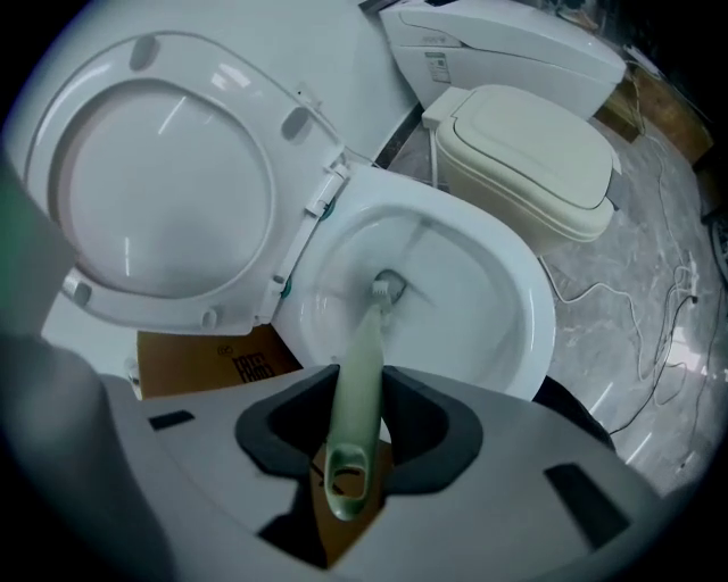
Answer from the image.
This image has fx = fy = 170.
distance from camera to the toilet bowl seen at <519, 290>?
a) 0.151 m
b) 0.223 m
a)
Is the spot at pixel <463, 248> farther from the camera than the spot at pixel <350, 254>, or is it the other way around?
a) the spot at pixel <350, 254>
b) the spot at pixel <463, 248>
a)
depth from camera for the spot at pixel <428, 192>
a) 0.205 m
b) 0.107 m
a)
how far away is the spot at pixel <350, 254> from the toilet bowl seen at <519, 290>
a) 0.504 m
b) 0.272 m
b)
